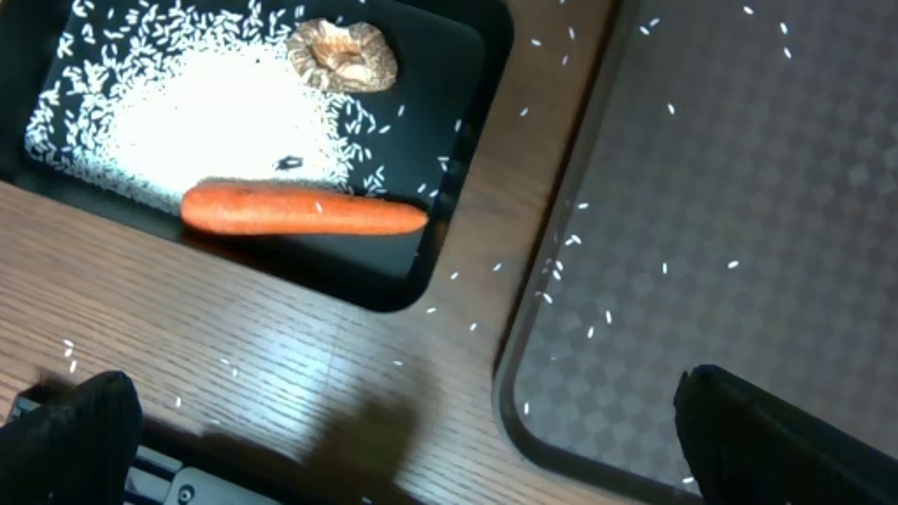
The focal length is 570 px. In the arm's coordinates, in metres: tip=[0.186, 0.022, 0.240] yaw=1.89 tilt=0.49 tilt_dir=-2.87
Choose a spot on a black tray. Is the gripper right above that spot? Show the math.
Black tray: at (37, 11)
Spot straight below the gripper: (395, 269)
Error right in the picture: about -0.214 m
Error up in the picture: about 0.151 m
Picture right, in the arm's axes = (cos(yaw), sin(yaw)) = (cos(1.89), sin(1.89)) = (-0.314, 0.949)
Picture up, in the arm's axes = (-sin(yaw), cos(yaw)) = (-0.949, -0.314)
Move = error right * picture right + error up * picture up = -0.214 * (-0.314, 0.949) + 0.151 * (-0.949, -0.314) = (-0.076, -0.251) m
New position = tip + move = (0.186, 0.022) + (-0.076, -0.251) = (0.110, -0.229) m
Length of the move = sqrt((-0.076)^2 + (-0.251)^2) = 0.262 m
Lined up (within 0.02 m)? 0.262 >= 0.02, so no
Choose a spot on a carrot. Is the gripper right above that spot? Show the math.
Carrot: at (304, 211)
Spot straight below the gripper: (395, 269)
Error right in the picture: about -0.052 m
Error up in the picture: about 0.034 m
Picture right, in the arm's axes = (cos(yaw), sin(yaw)) = (cos(1.89), sin(1.89)) = (-0.314, 0.949)
Picture up, in the arm's axes = (-sin(yaw), cos(yaw)) = (-0.949, -0.314)
Move = error right * picture right + error up * picture up = -0.052 * (-0.314, 0.949) + 0.034 * (-0.949, -0.314) = (-0.016, -0.060) m
New position = tip + move = (0.186, 0.022) + (-0.016, -0.060) = (0.170, -0.038) m
Length of the move = sqrt((-0.016)^2 + (-0.060)^2) = 0.062 m
Lined up (within 0.02 m)? 0.062 >= 0.02, so no
